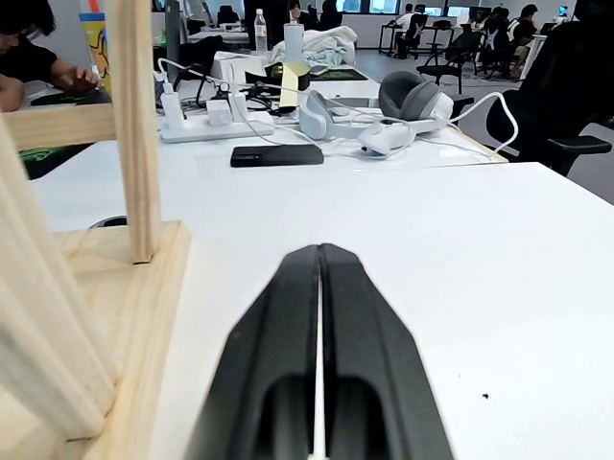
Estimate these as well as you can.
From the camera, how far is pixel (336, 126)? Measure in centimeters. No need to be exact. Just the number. 57
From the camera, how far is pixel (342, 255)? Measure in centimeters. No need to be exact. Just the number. 8
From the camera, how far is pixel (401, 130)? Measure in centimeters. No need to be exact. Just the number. 53
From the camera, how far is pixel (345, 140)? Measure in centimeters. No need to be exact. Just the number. 58
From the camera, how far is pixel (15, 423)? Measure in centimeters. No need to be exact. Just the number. 15
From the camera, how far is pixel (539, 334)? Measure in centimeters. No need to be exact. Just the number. 23
